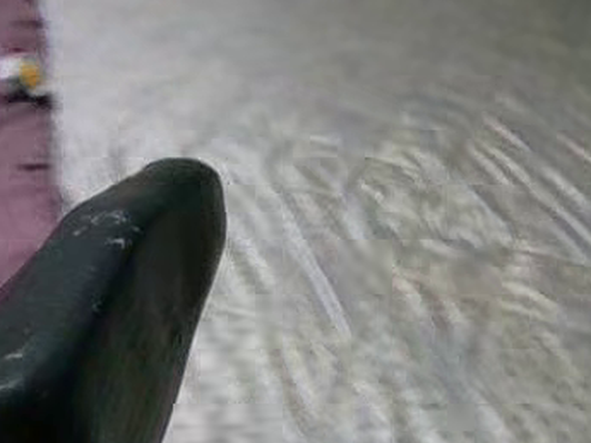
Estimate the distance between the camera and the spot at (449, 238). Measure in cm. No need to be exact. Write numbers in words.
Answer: Seventy centimetres.
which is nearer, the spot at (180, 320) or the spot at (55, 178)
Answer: The spot at (180, 320).
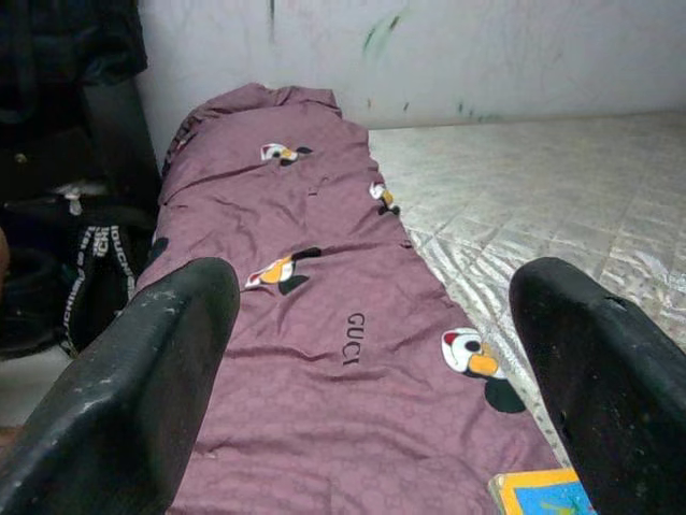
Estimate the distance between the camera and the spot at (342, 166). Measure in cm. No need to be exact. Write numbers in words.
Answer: One hundred two centimetres.
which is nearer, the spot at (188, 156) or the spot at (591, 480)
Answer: The spot at (591, 480).
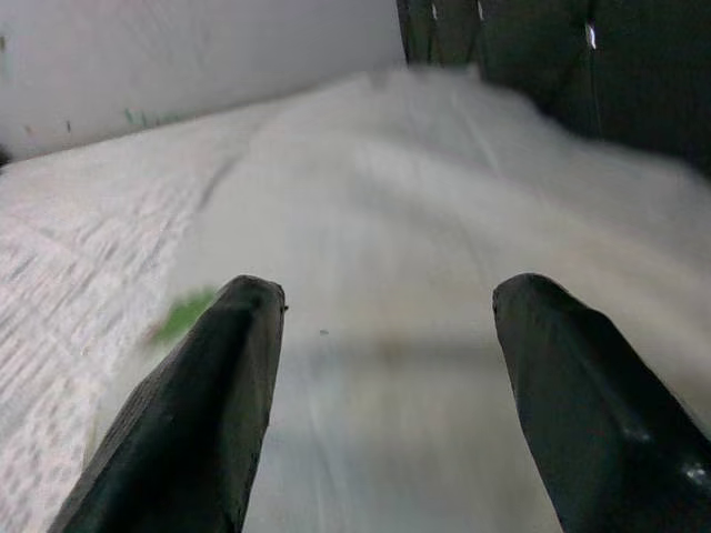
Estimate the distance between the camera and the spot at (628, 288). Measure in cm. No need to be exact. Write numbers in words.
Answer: Fifteen centimetres.
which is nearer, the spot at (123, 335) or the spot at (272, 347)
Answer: The spot at (272, 347).
